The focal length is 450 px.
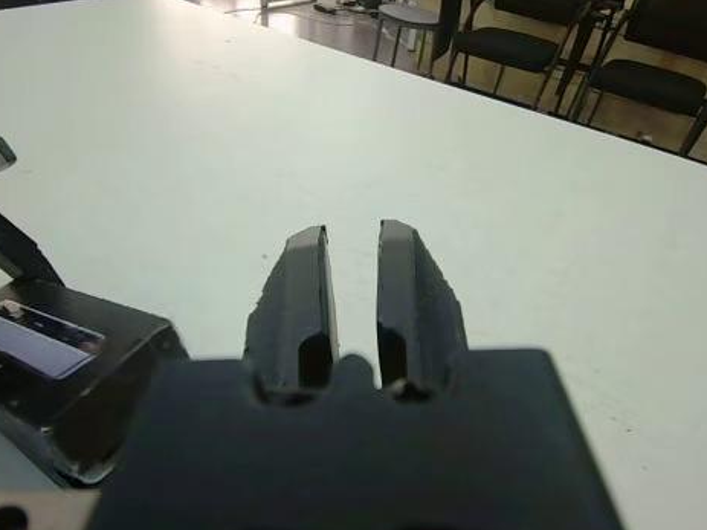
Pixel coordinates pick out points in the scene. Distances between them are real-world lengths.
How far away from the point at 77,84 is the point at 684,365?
60.2 centimetres

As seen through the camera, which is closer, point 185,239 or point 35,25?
point 185,239

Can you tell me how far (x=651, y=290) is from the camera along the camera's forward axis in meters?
0.32

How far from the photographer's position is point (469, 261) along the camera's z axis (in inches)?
12.70

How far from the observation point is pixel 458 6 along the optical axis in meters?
2.27

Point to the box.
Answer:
[89, 397]

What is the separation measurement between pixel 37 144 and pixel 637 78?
8.053 ft

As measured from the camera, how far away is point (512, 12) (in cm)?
240.2

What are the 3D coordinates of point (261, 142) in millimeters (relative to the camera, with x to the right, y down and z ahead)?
(-88, -117, 433)

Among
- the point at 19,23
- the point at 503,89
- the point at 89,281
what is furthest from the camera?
the point at 503,89

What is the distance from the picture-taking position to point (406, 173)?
16.44 inches

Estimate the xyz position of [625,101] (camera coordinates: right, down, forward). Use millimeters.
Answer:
(1466, -882, 2388)

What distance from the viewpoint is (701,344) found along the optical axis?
0.28 meters

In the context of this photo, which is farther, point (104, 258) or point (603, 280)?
point (603, 280)

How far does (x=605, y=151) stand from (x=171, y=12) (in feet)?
2.40

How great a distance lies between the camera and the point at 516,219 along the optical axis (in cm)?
37.5

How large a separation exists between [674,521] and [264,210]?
298 mm

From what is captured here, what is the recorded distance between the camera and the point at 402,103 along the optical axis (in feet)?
1.82
